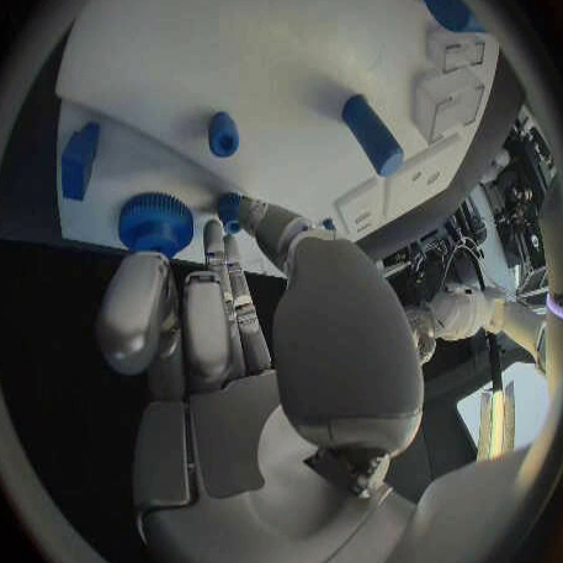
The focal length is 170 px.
What's the camera depth reading for the blue gear located at [154, 222]? Report lengths in m. Leave out the unit.
=> 0.089
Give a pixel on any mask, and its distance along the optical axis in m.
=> no mask visible
